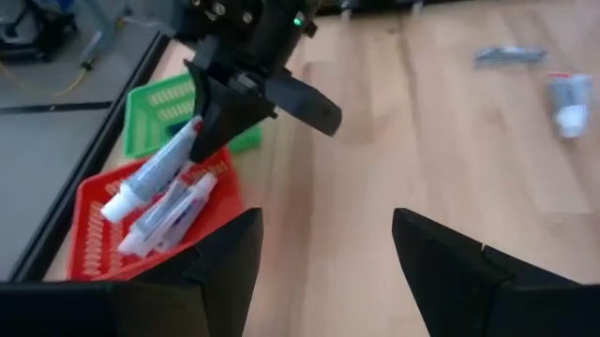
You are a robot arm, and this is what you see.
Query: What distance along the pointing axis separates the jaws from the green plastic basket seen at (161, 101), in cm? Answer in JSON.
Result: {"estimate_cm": 29.8}
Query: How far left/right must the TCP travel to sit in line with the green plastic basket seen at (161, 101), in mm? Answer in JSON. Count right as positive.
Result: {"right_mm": -192}
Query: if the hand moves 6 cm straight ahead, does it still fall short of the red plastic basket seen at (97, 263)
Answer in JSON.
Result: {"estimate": true}
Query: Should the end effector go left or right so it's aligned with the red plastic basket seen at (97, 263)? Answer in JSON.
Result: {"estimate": "left"}
